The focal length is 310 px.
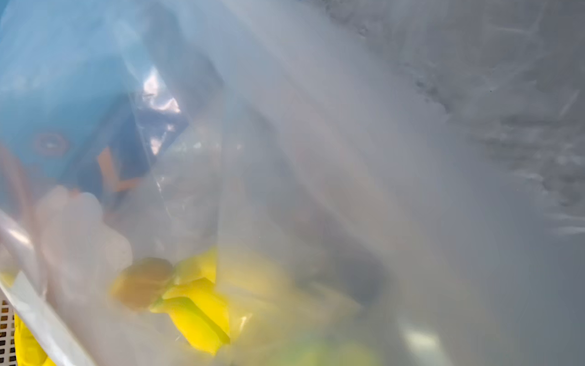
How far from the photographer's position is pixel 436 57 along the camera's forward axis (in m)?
0.259

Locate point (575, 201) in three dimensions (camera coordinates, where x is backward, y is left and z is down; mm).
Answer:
(-200, -147, 11)

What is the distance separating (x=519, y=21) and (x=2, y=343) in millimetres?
631

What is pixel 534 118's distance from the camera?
22.0cm

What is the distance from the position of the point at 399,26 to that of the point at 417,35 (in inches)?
0.75

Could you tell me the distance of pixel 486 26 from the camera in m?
0.251

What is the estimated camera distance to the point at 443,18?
26.7 centimetres

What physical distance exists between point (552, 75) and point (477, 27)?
0.057 meters

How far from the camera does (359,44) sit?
0.295 meters

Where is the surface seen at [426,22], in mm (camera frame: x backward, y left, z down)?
(-272, -97, -113)

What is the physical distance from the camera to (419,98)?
10.08 inches

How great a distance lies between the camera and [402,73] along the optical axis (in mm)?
267

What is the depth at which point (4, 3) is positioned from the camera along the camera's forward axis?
22.4 cm

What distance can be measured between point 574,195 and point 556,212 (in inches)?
0.43

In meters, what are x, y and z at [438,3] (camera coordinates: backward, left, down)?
(-0.272, -0.105, -0.124)

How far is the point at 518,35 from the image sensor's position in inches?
9.44
